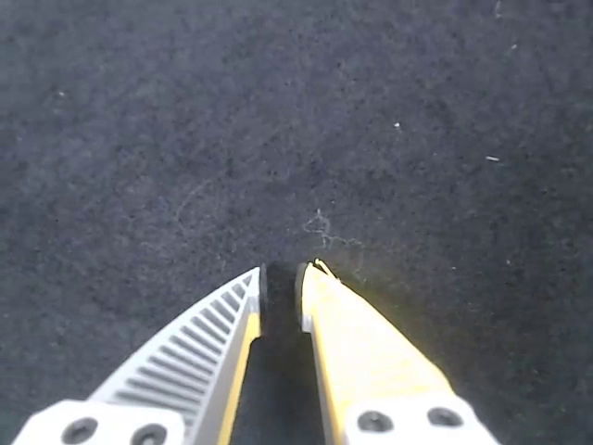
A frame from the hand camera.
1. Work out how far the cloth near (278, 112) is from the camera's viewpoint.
Approximately 12.1 cm
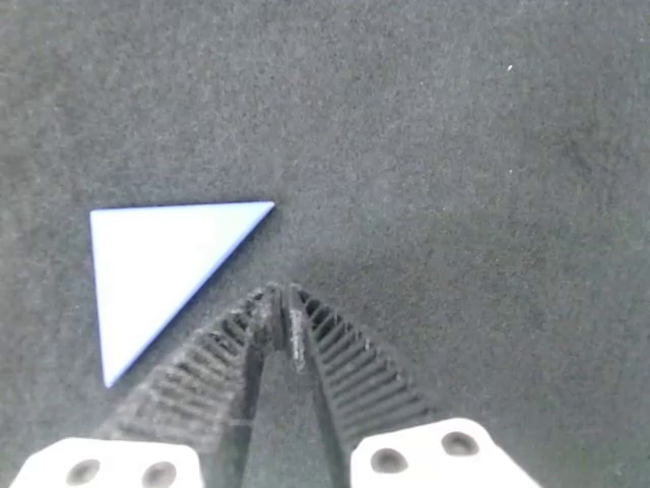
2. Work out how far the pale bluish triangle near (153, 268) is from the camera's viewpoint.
Approximately 12.7 cm
